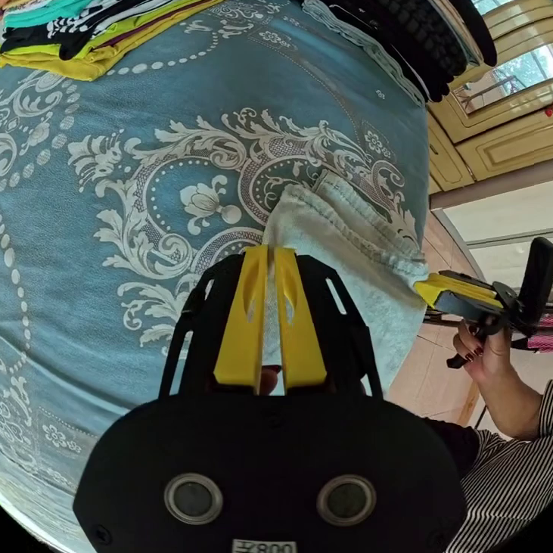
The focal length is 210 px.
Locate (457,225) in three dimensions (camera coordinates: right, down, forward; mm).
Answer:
(1607, -405, 1445)

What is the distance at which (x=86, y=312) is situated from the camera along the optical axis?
0.536 feet

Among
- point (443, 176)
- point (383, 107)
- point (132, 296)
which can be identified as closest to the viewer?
point (132, 296)

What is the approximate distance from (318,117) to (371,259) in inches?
8.96

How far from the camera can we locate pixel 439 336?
1.57m

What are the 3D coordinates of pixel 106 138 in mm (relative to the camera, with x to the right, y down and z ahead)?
(-195, -151, 160)

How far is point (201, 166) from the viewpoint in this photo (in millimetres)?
204

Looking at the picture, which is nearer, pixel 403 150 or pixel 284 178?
pixel 284 178

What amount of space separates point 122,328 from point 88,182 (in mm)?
160

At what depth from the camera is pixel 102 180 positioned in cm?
16.4

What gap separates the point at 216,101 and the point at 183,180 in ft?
0.40

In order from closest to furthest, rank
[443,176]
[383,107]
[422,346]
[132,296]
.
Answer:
[132,296]
[383,107]
[443,176]
[422,346]

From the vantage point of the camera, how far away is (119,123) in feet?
0.54

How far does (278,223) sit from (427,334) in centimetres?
182.2

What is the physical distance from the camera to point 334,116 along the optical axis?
0.908 feet

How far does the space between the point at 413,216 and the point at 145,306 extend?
1.434ft

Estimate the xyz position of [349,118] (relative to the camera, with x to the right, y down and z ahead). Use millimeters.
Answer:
(129, -268, 290)

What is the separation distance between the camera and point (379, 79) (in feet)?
1.10

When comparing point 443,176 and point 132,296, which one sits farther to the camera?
point 443,176

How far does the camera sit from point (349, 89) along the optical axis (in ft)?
0.96

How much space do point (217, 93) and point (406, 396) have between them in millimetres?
2067

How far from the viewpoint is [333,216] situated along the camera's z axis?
0.25 m

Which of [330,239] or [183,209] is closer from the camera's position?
[183,209]
